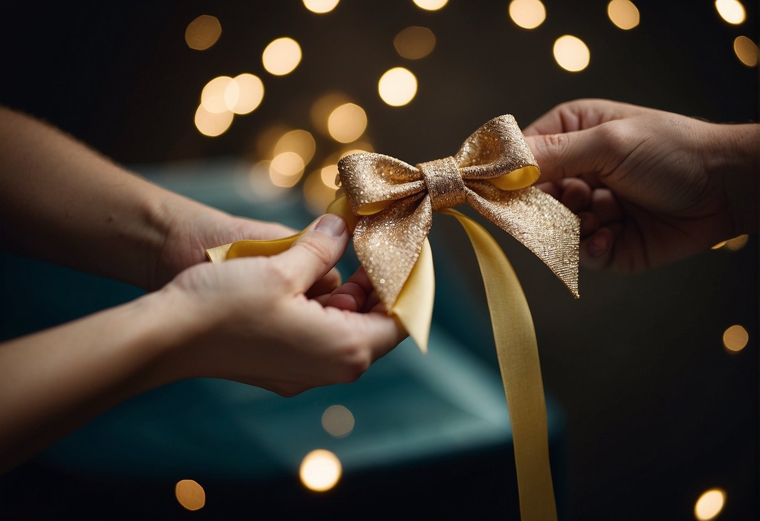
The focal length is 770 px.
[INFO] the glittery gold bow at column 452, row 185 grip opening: 11 cm
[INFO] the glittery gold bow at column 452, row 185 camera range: 39 cm
